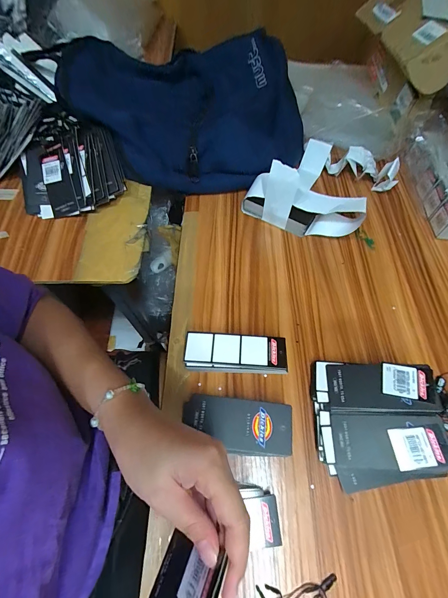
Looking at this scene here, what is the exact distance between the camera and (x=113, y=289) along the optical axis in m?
0.56

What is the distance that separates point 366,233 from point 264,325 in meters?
0.23

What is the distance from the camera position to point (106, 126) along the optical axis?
465 mm

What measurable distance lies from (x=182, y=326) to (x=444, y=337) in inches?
13.67

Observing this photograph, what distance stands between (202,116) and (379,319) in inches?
16.98

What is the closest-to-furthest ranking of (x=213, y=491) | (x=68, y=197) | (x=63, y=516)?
(x=213, y=491), (x=63, y=516), (x=68, y=197)

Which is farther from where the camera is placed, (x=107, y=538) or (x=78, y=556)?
(x=107, y=538)

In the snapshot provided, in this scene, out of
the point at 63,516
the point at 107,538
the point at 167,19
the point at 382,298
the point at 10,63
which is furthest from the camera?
the point at 167,19

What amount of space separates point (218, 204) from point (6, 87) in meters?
0.46

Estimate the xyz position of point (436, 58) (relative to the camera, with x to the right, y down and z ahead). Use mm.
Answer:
(334, -378, 446)

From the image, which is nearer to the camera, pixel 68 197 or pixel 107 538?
pixel 107 538

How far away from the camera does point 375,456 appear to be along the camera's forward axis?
0.952ft

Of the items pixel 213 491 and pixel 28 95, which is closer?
pixel 213 491

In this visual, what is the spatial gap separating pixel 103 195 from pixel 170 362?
28.6 cm

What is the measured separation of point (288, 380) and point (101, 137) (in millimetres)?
481

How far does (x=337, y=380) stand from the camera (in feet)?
1.07

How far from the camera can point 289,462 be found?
0.993 ft

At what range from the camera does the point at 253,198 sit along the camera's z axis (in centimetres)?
44.2

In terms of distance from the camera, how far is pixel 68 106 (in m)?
0.50

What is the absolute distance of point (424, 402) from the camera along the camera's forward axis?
29.3 centimetres

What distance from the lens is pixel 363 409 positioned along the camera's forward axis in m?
0.30

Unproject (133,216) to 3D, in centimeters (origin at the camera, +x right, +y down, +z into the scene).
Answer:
(-14.8, -13.4, 46.2)

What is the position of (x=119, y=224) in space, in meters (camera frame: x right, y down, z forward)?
(-0.169, -0.120, 0.458)
